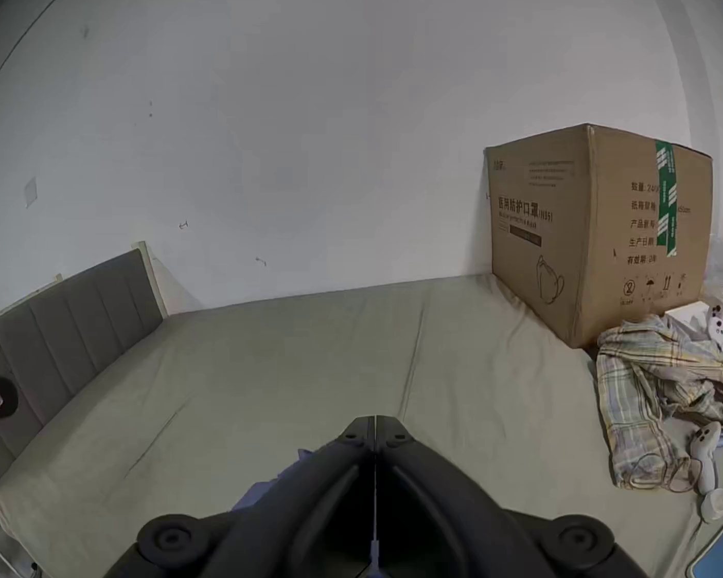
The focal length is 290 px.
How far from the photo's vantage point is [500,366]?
0.55 meters

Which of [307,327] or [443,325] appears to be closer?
[443,325]

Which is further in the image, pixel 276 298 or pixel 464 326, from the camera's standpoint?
pixel 276 298

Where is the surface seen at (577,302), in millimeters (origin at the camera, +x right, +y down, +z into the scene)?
(479, 27, 532)

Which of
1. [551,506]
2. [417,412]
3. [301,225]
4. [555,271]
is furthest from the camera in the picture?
[301,225]

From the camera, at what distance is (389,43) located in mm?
833

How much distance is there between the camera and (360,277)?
1.15 metres

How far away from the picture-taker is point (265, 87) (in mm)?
911

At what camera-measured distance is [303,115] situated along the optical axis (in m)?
0.95

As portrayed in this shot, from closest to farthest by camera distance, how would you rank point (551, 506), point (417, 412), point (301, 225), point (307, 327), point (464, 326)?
point (551, 506)
point (417, 412)
point (464, 326)
point (307, 327)
point (301, 225)

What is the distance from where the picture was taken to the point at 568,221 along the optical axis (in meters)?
0.53

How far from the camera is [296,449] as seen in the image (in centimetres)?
42.9

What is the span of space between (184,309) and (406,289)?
102.8cm

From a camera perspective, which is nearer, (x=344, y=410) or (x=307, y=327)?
(x=344, y=410)

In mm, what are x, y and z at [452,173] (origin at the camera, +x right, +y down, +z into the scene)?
(334, -433, 1000)

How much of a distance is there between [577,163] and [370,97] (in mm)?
756

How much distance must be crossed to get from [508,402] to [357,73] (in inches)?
44.04

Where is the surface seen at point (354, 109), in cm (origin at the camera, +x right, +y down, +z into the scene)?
(-3.0, -65.4, 93.7)

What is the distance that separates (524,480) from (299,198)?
106.9cm

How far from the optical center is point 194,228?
110.5 cm

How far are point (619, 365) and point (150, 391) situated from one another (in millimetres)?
1092

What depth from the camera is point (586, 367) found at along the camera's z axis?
47.1 centimetres

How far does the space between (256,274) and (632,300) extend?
126.7cm
